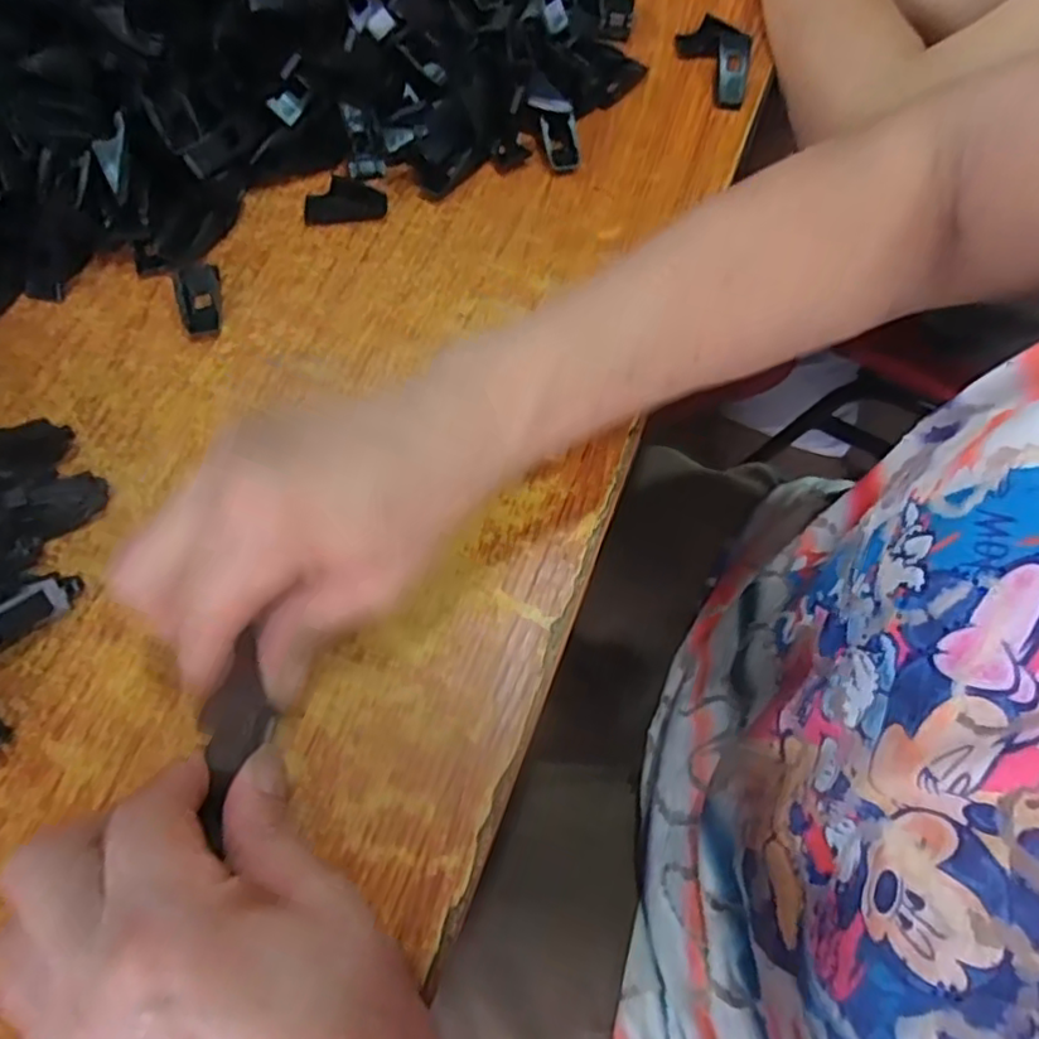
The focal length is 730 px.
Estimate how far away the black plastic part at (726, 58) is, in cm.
42.4
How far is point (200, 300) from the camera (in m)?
0.345
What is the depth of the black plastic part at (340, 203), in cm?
37.0
